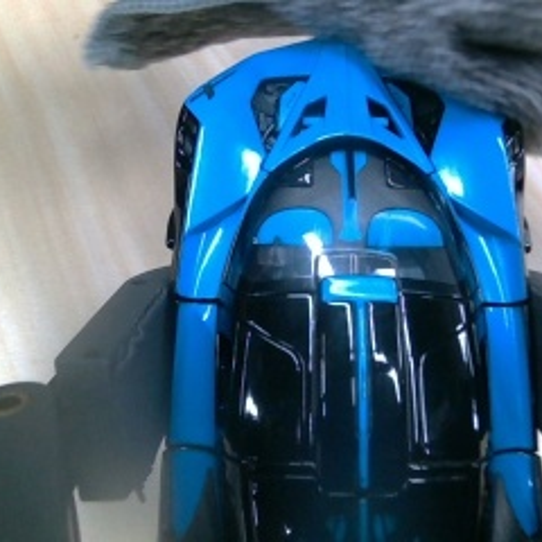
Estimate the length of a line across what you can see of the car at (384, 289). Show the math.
Real span ~ 5.6 cm
Endpoints: (175, 289), (527, 289)
Span in pixels = 527 - 175 = 352 px
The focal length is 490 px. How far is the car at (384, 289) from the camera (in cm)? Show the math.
Depth = focal length * real span / span in pixels = 490 * 5.6 / 352 = 7.8 cm
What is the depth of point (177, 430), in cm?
7.5
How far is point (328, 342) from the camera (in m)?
0.074
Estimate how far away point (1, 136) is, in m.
0.193
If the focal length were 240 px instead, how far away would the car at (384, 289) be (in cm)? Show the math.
Depth = focal length * real span / span in pixels = 240 * 5.6 / 352 = 3.8 cm
